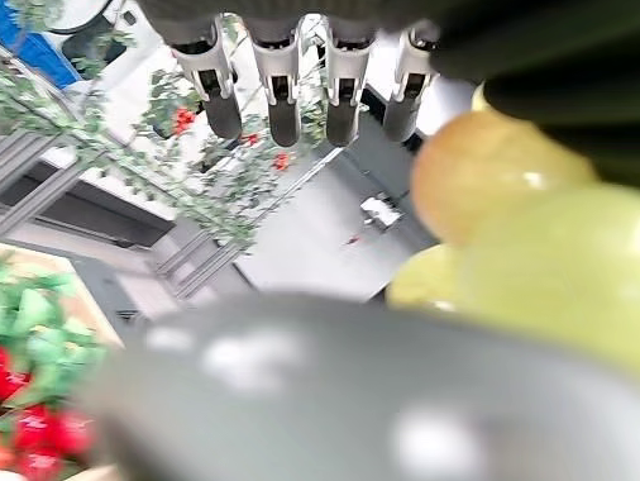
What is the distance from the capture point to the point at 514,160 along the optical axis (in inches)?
3.90

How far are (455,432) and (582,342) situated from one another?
0.120ft

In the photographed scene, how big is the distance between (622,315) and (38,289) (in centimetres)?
59.9

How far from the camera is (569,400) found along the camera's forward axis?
0.07 meters

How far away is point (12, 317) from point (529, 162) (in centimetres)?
59.2

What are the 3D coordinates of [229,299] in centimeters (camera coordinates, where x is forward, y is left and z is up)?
(10.3, 2.4, -1.5)

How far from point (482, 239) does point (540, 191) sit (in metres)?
0.02

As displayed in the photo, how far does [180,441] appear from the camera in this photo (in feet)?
0.27

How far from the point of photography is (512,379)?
0.240 ft

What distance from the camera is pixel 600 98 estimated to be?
0.207 feet

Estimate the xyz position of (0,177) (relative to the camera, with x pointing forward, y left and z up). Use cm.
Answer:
(98.7, 78.0, 15.2)

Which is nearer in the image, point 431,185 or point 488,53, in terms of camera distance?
point 488,53

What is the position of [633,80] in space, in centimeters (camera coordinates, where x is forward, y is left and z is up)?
(5.9, -4.6, 2.4)

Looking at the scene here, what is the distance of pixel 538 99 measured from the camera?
83 mm

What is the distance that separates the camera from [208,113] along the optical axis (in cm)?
13.9

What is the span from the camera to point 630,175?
0.09 meters

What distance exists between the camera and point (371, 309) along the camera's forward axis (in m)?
0.09

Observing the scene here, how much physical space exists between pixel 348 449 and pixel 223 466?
0.03 m

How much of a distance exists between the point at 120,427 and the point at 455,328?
0.08 meters

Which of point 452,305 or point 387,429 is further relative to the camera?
point 452,305
